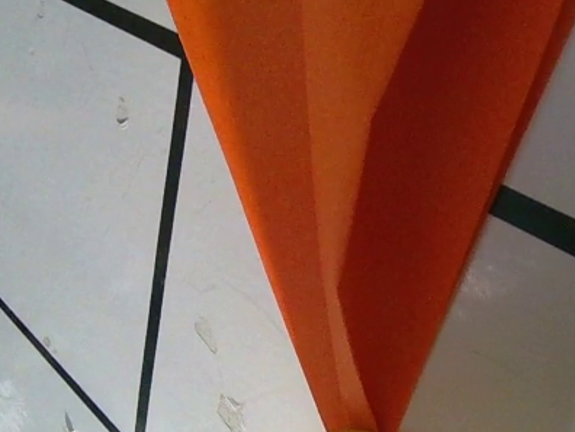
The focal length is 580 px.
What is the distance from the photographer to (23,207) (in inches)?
6.30

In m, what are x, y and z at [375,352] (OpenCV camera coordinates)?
(0.013, 0.020, 0.084)

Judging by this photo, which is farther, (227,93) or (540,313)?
(227,93)

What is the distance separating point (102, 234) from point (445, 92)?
9.1 cm

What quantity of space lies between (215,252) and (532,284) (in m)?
0.06

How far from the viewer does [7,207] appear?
16.7cm

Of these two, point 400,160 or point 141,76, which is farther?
point 141,76

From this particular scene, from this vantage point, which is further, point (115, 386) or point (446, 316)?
point (115, 386)

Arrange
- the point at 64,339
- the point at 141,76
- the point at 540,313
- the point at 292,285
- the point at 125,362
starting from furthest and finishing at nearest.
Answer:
the point at 64,339 → the point at 125,362 → the point at 141,76 → the point at 292,285 → the point at 540,313

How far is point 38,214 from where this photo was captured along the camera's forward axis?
0.508 ft

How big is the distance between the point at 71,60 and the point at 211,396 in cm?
7.7

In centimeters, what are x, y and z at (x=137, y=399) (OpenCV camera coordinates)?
(-3.6, 4.4, 13.8)

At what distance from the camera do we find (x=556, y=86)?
0.201 ft

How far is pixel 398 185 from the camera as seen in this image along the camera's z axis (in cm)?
7.6

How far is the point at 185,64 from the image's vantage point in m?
0.10

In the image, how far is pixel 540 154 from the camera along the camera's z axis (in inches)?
2.51

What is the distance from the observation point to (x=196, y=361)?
0.12 meters

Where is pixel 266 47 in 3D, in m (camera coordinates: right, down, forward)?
(-0.003, -0.025, 0.088)

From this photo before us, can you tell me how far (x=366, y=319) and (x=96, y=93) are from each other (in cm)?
7.7

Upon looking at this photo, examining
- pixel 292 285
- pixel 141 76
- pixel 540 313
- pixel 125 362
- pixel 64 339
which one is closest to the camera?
pixel 540 313

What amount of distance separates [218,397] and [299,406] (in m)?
0.02

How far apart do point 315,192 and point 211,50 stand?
0.100 feet

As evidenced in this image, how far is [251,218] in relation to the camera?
0.316 ft
